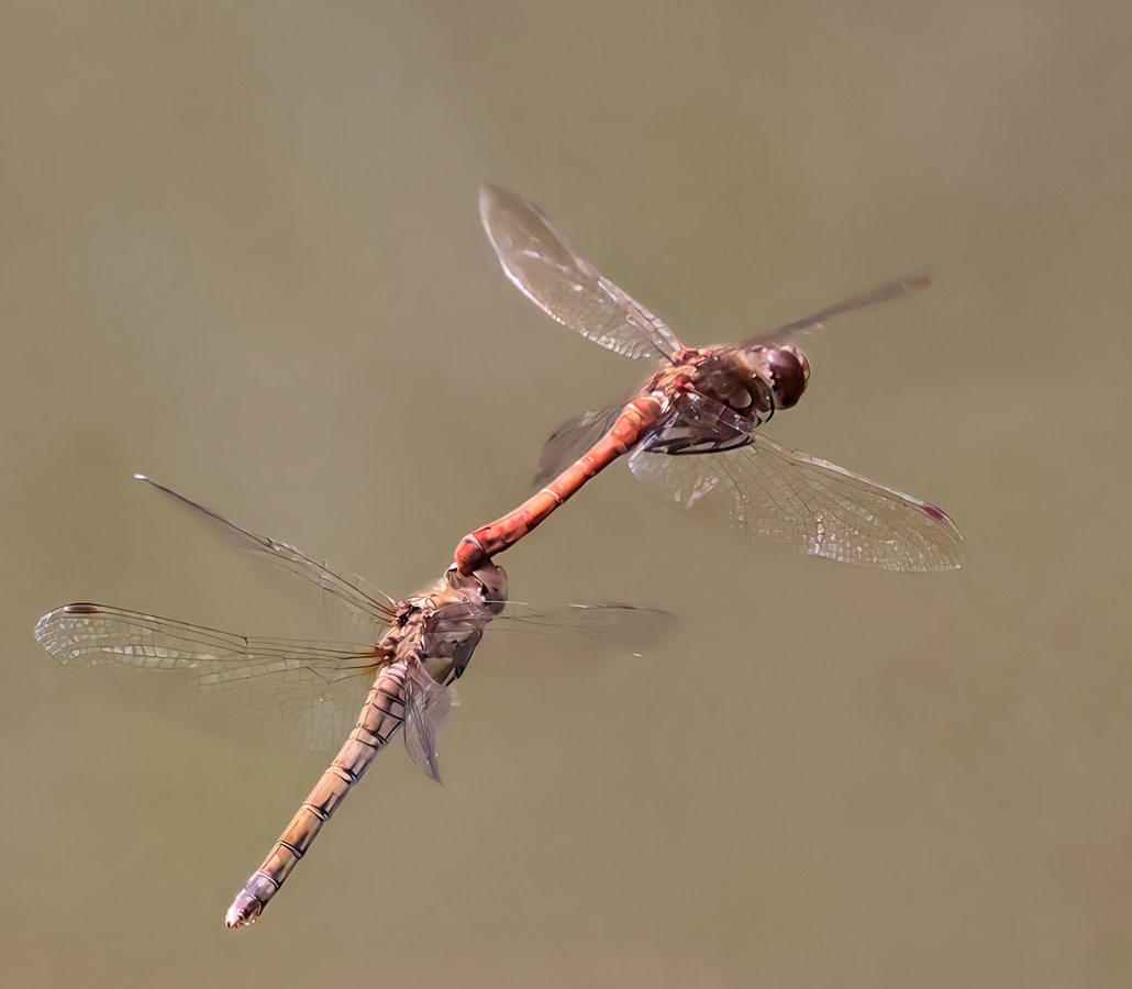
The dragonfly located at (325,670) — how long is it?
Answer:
Around 2.2 in.
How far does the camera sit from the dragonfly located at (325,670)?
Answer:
Around 3.8 in.
